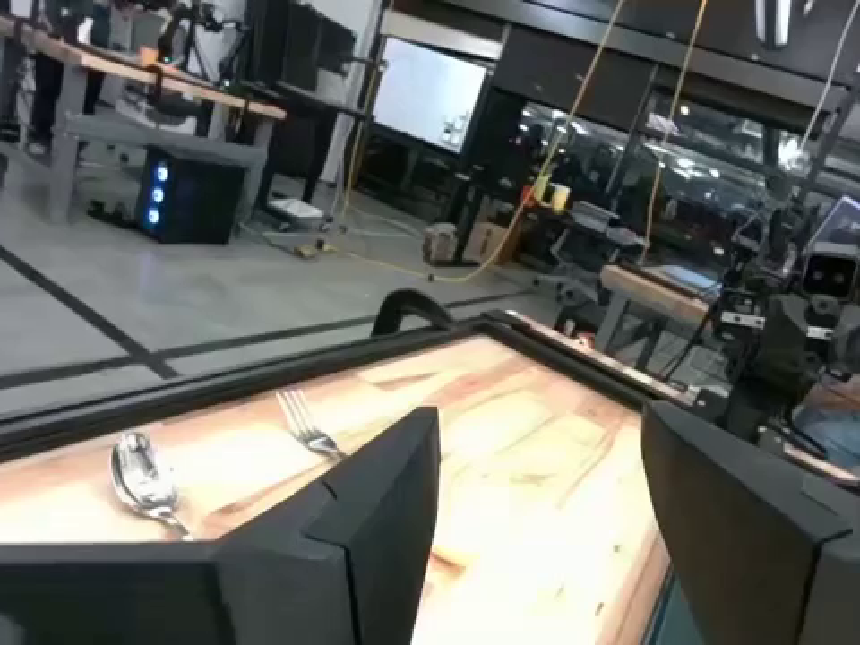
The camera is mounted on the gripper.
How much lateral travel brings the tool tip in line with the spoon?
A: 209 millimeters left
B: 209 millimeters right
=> A: 209 millimeters left
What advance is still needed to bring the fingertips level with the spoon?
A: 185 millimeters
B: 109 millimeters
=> A: 185 millimeters
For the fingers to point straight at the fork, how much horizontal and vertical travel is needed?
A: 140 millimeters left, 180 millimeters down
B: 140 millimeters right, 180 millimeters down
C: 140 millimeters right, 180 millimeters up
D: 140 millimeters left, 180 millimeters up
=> A: 140 millimeters left, 180 millimeters down
